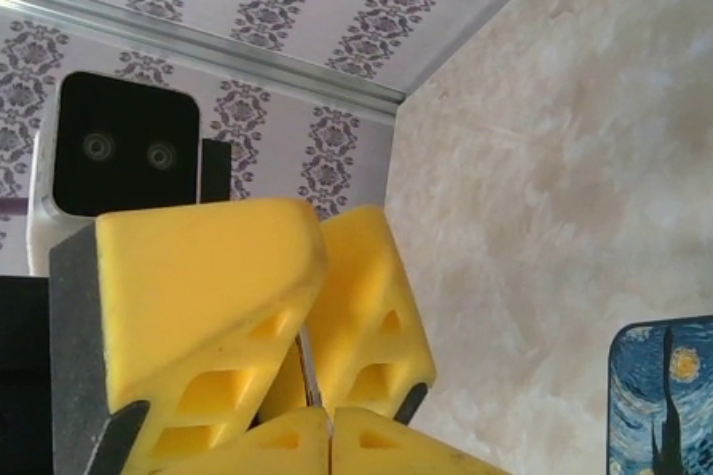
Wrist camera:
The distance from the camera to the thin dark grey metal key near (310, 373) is 4.7 inches.
